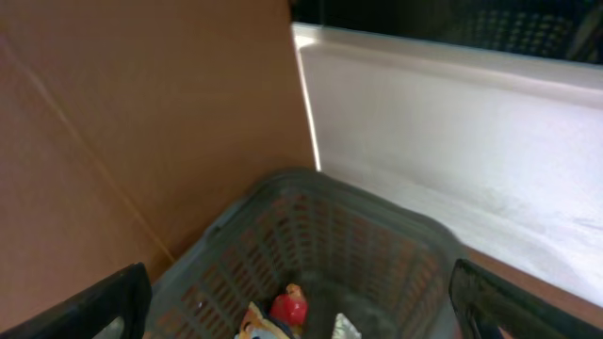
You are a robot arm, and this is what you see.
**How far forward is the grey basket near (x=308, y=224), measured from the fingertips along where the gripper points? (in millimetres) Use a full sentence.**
Moving straight along its axis, the tool tip reaches the level of the grey basket near (x=308, y=224) after 367 mm.

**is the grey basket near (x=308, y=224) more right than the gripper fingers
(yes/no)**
yes

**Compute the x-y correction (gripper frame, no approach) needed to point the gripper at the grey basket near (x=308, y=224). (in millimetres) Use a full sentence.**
In the gripper's frame, pointing the fingers straight at the grey basket near (x=308, y=224) calls for a shift of 11 mm right and 247 mm down.

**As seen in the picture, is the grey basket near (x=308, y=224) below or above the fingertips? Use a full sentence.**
The grey basket near (x=308, y=224) appears above the fingertips in the picture.

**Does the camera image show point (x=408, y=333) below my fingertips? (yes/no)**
Yes.

